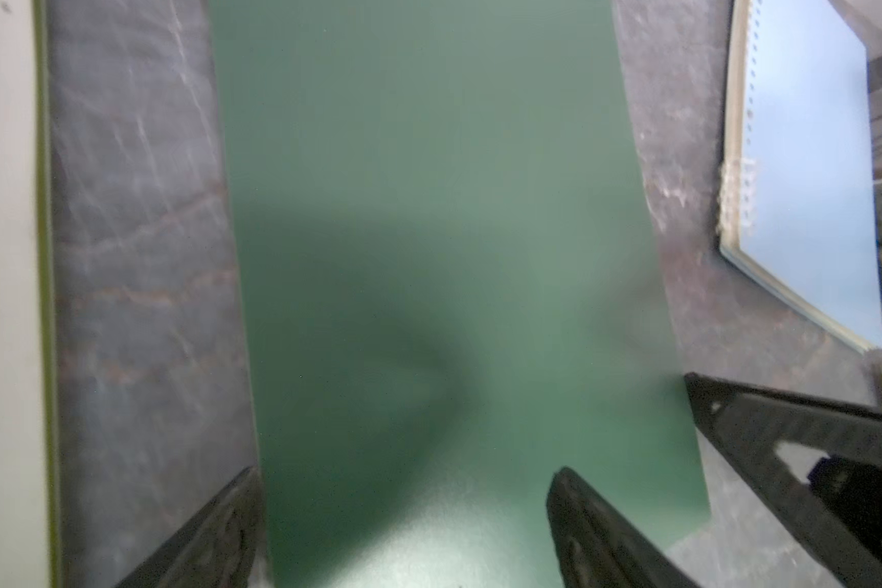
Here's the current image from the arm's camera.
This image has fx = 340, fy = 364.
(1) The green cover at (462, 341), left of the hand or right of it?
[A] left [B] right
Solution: B
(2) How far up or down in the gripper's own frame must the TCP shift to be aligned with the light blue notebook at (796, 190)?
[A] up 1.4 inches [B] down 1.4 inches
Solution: A
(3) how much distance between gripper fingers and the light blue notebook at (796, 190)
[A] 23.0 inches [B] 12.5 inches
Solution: B
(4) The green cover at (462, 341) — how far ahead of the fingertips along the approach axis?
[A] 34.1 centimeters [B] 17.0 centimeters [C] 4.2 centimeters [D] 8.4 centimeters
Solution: C
